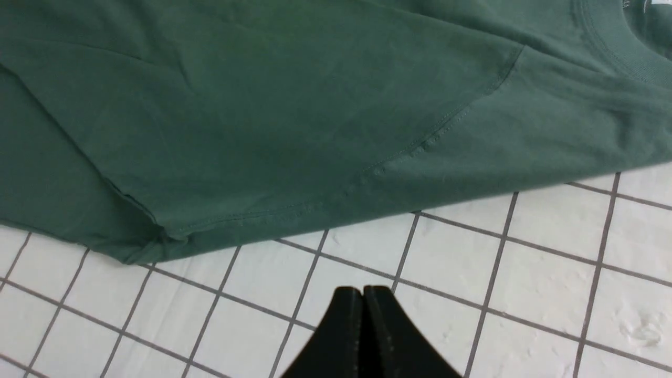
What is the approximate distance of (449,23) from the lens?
1.021 ft

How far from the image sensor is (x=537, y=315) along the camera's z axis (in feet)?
0.822

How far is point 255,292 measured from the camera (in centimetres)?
28.1

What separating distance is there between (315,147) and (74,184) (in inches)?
6.57

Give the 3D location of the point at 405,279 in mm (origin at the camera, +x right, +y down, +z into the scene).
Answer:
(33, 46, 269)

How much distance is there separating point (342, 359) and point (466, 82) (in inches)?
9.81

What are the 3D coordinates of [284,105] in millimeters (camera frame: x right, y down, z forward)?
(-40, -60, 312)

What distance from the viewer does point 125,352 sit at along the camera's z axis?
0.926ft

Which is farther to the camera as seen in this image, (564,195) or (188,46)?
(188,46)

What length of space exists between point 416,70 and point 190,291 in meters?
0.197

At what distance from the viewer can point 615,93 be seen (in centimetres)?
27.7

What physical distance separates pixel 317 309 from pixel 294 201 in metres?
0.065

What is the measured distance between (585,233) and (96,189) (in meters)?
0.301

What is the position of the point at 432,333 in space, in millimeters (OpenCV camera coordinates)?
(47, 73, 257)

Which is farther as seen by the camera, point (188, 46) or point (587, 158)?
point (188, 46)

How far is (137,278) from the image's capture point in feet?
0.973

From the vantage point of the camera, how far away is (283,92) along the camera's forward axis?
315mm

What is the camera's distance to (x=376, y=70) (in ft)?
1.018

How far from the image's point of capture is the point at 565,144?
0.903ft

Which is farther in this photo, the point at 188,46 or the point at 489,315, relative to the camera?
the point at 188,46

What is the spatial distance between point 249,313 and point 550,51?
0.796 feet
